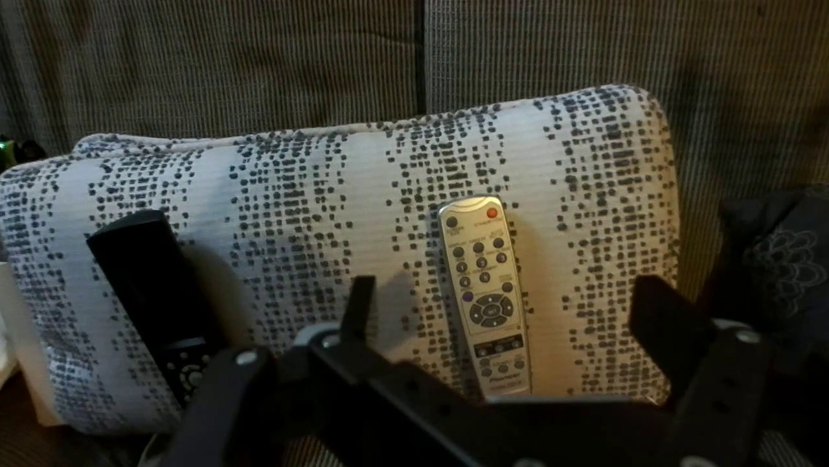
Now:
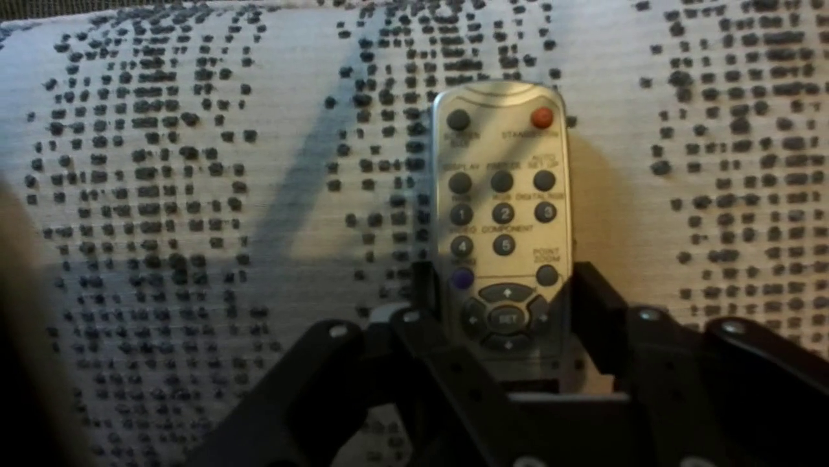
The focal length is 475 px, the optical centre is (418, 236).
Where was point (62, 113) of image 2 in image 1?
[245, 217]
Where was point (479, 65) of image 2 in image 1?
[466, 175]
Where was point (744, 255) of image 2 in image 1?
[605, 267]
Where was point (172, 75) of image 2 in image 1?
[302, 192]
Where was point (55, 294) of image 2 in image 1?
[252, 311]
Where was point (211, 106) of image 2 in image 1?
[326, 209]
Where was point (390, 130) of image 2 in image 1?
[422, 216]
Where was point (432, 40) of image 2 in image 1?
[439, 161]
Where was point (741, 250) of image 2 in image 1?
[604, 265]
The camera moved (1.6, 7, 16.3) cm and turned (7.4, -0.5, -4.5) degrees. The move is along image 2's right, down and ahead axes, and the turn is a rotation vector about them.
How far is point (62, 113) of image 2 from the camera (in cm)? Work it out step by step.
Same point in image 1: (245, 217)
Lens distortion: small
Corrected for the turn = (245, 217) rotated by (-7.4, 0.5, 4.5) degrees = (249, 265)
Disparity in x = 249 − 62 = 187 px
Pixels from centre = 249 − 418 = -169 px
Depth = (focal length × move right − pixels from centre × move ahead) ÷ disparity = (475 × 1.6 − (-169) × 16.3) ÷ 187 = (760 − (-2754.7)) ÷ 187 = 3514.7 ÷ 187 = 18.8 cm
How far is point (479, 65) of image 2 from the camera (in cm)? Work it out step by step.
Same point in image 1: (466, 175)
Lens distortion: small
Corrected for the turn = (466, 175) rotated by (-7.4, 0.5, 4.5) degrees = (472, 241)
Disparity in y = 241 − 65 = 176 px
Pixels from centre = 241 − 236 = 5 px
Depth = (focal length × move down − pixels from centre × move ahead) ÷ disparity = (475 × 7 − 5 × 16.3) ÷ 176 = (3325 − 81.5) ÷ 176 = 3243.5 ÷ 176 = 18.4 cm
